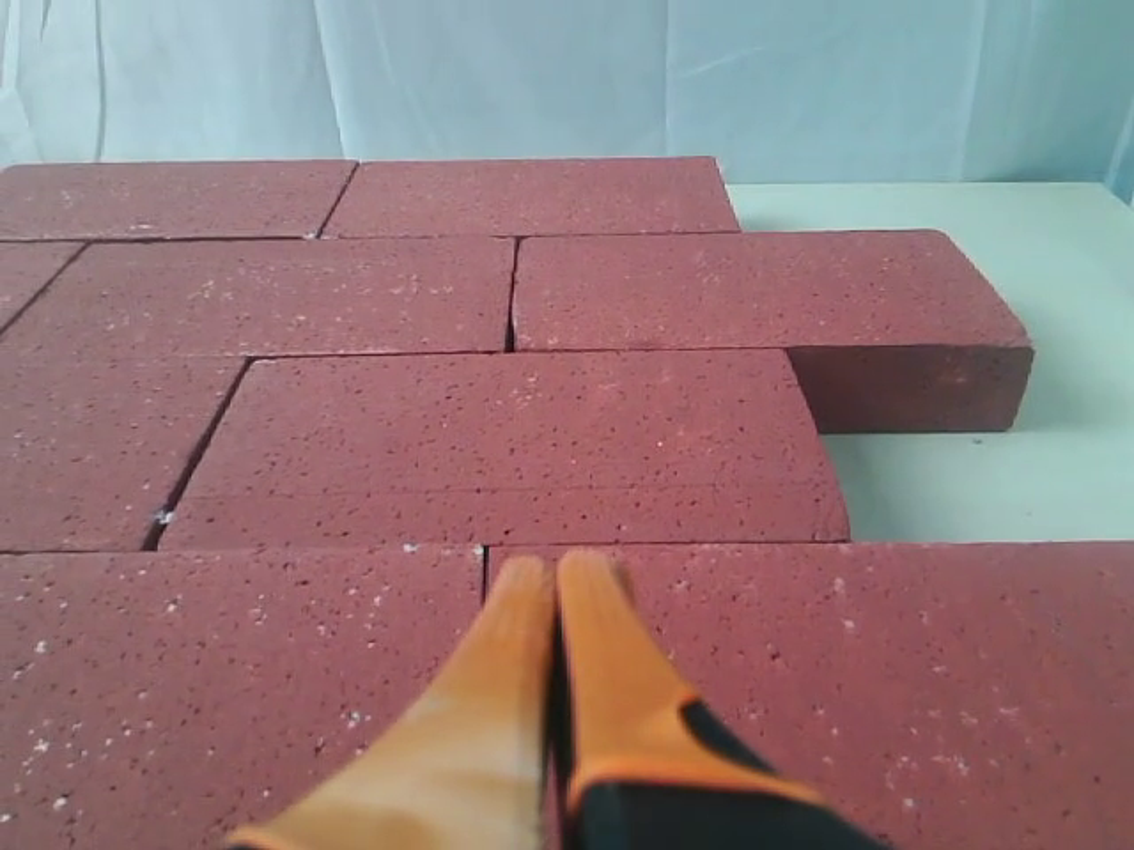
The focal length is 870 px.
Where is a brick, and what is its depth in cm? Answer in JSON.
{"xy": [899, 337], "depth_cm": 39.7}
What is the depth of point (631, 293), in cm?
43.5
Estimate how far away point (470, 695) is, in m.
0.081
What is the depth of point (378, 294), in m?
0.437
